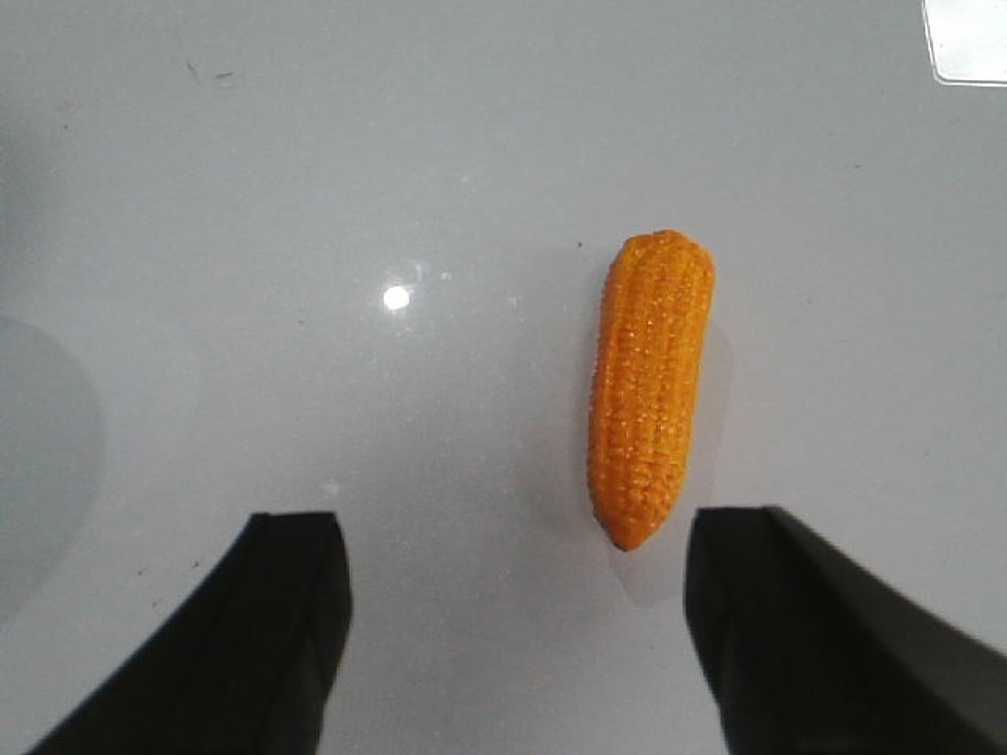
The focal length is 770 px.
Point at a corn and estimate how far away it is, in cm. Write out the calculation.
Location: (649, 384)
Opposite edges: (620, 548), (667, 231)
Apparent span = √((667 − 620)² + (548 − 231)²) = 320 px
Physical span ≈ 13.4 cm
Depth = focal length × physical span ÷ apparent span = 770 × 13.4 ÷ 320 = 32.2 cm
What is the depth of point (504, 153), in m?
0.409
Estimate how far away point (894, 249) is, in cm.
36.6
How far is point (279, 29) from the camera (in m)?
0.462
